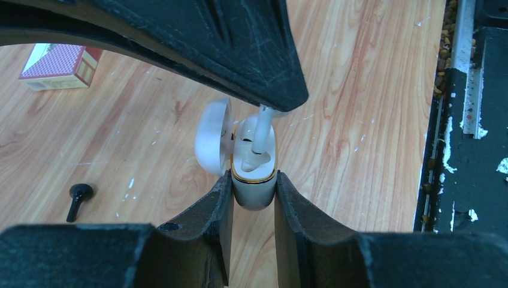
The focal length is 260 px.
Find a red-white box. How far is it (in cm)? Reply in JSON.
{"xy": [56, 66], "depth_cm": 25.5}
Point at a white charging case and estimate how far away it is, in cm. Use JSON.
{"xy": [254, 193], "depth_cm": 11.9}
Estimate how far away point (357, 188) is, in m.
0.184
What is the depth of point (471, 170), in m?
0.177
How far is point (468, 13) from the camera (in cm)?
23.1
